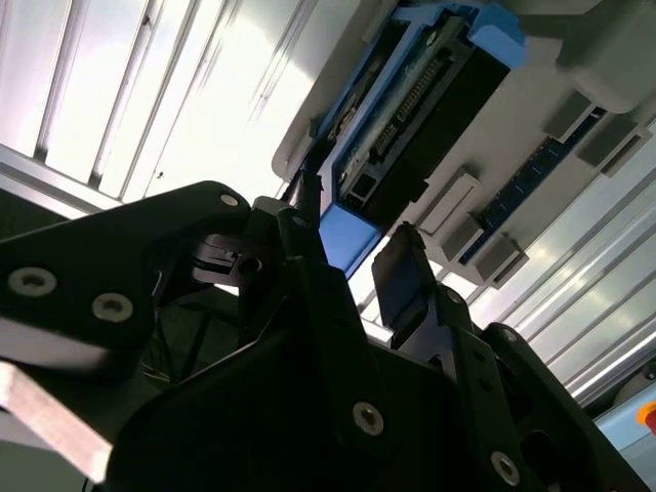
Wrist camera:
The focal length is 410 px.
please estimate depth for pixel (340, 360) I'd say 0.071 meters.
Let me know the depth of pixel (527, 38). I'd estimate 0.172 meters.
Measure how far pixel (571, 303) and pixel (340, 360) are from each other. The distance is about 0.370 meters.
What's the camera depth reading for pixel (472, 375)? 0.085 meters, roughly.
